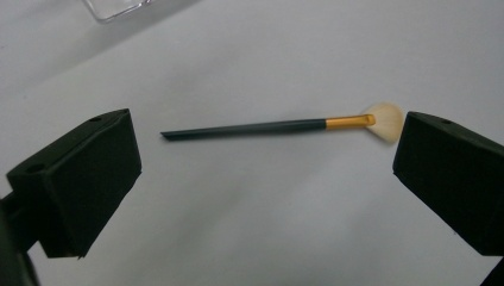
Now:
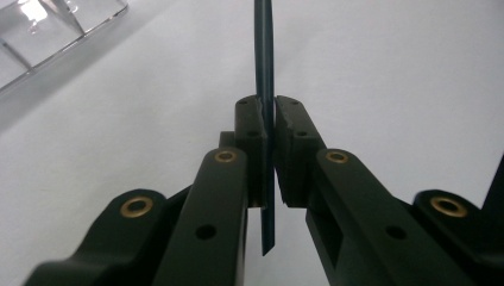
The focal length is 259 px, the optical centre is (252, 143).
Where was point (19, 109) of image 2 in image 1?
[134, 27]
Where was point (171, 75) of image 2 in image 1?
[256, 23]
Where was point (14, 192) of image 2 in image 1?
[121, 85]
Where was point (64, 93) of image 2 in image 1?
[169, 22]
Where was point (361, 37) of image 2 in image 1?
[442, 19]
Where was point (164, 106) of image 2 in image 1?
[245, 46]
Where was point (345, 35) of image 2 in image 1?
[425, 15]
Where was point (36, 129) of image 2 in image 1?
[143, 44]
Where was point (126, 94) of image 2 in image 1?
[216, 31]
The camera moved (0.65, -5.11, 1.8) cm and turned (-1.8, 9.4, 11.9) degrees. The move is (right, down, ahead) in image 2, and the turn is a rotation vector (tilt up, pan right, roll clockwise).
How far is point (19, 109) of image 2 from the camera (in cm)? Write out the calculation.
Match in image 1: (134, 27)
Lens distortion: small
With the camera's turn undone = (134, 27) rotated by (1.8, -9.4, -11.9) degrees = (50, 39)
Disparity in y = 39 − 109 = -70 px
Pixels from centre = 39 − 143 = -104 px
Depth = (focal length × move down − pixels from centre × move ahead) / disparity = (259 × (-5.11) − (-104) × 1.8) / (-70) = (-1323.49 − (-187.2)) / (-70) = -1136.29 / (-70) = 16.2 cm
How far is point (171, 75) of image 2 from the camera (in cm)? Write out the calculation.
Match in image 1: (256, 23)
Lens distortion: small
With the camera's turn undone = (256, 23) rotated by (1.8, -9.4, -11.9) degrees = (187, 17)
Disparity in y = 17 − 75 = -58 px
Pixels from centre = 17 − 143 = -126 px
Depth = (focal length × move down − pixels from centre × move ahead) / disparity = (259 × (-5.11) − (-126) × 1.8) / (-58) = (-1323.49 − (-226.8)) / (-58) = -1096.69 / (-58) = 18.9 cm
